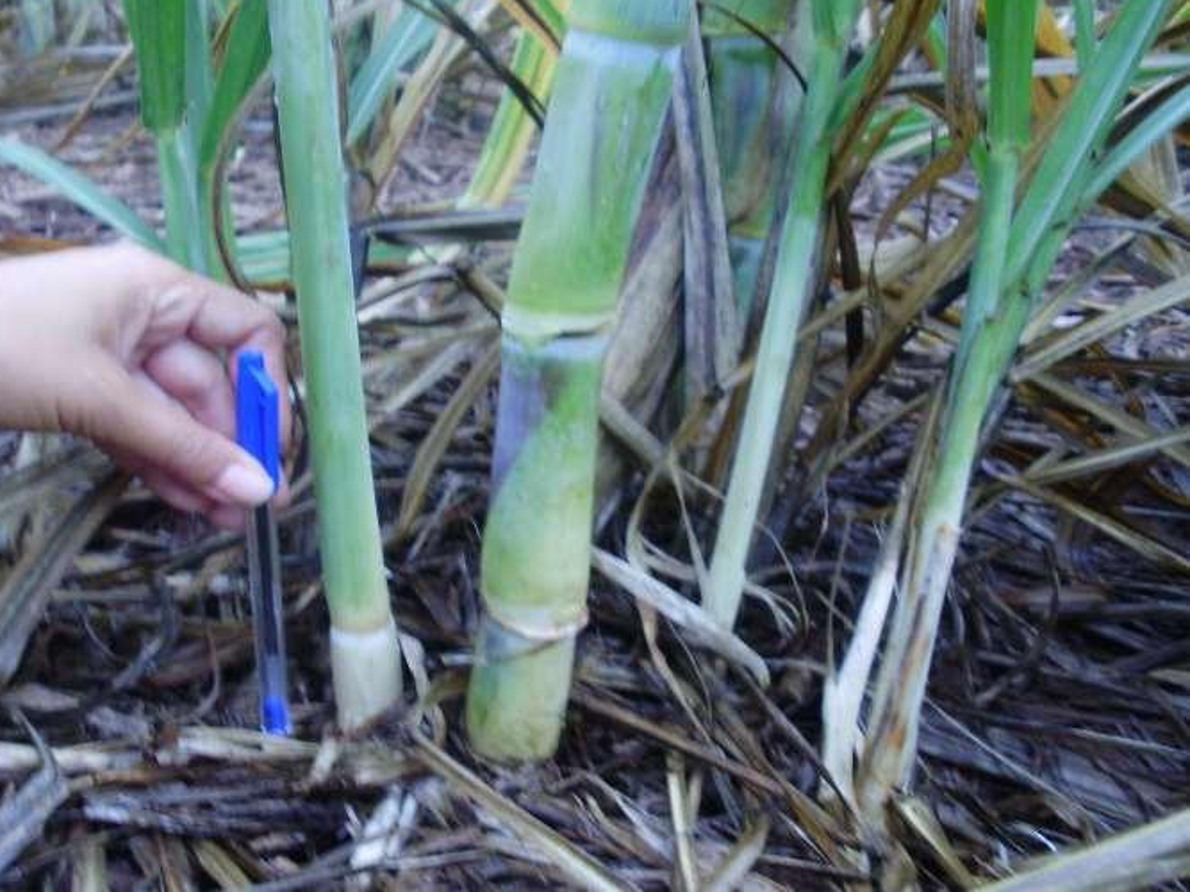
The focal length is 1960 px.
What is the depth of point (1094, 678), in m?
0.947
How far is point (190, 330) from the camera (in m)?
0.952
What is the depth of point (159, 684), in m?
0.956
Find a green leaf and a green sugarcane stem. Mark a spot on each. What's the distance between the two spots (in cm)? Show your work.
Green leaf: at (40, 172), depth ≈ 107.2 cm
Green sugarcane stem: at (776, 345), depth ≈ 87.5 cm
Offset across the image ≈ 37.9 cm
Depth offset = 107.2 - 87.5 = 19.7 cm
Total distance = sqrt(offset across the image^2 + depth offset^2) = sqrt(37.9^2 + 19.7^2) = 42.7 cm
